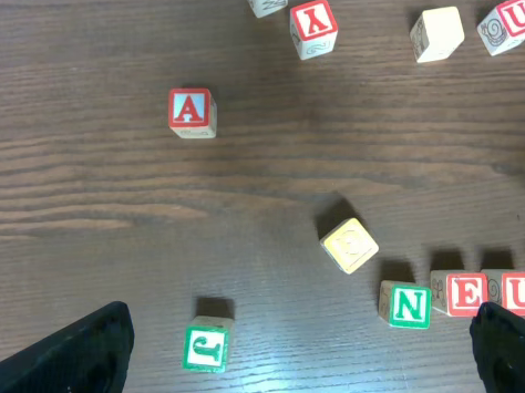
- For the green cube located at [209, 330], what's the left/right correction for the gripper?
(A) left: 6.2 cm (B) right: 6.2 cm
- A
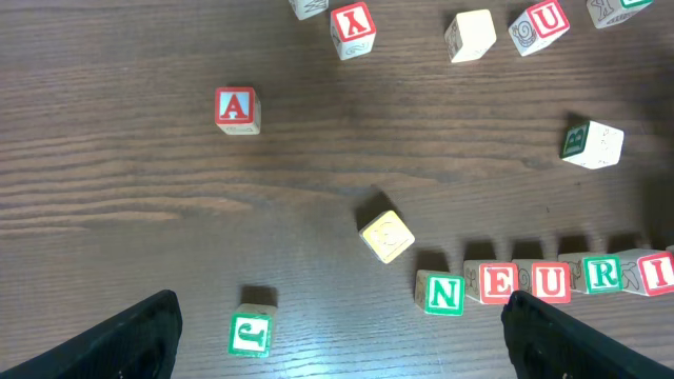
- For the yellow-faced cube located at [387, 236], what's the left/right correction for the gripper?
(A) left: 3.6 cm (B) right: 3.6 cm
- B
